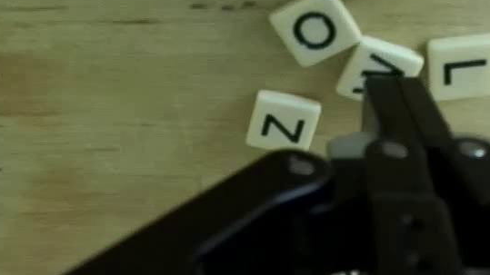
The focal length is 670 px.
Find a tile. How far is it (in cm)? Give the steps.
Location: (284, 121)
Endpoints: (251, 115), (314, 131)
Size in the image = √((314 - 251)² + (131 - 115)²) = 65 px
Physical size ≈ 1.9 cm
Distance = focal length · physical size / size in the image = 670 · 1.9 / 65 = 19.6 cm
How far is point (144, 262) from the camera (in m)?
0.095
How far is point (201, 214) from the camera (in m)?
0.106
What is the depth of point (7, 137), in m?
0.204
